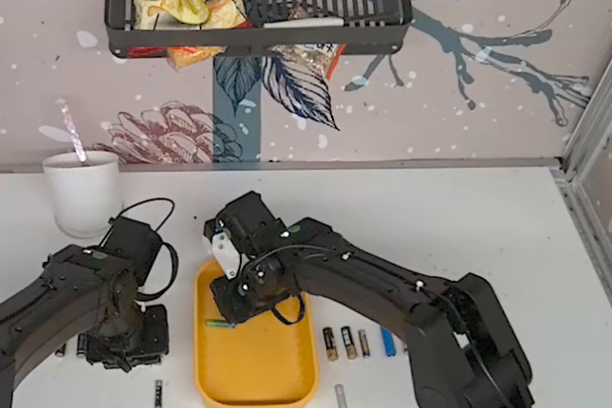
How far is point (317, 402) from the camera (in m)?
0.942
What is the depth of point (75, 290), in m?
0.640
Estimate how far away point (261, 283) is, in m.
0.797
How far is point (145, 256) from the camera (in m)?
0.803
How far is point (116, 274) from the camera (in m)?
0.694
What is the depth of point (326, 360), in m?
0.987
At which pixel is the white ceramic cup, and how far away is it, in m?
(83, 194), 1.082 m
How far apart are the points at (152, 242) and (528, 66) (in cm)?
76.0
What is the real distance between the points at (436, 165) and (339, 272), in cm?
63.7
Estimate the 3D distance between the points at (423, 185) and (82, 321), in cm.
77.5
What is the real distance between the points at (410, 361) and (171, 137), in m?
0.727
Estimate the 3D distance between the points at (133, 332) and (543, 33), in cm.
82.2
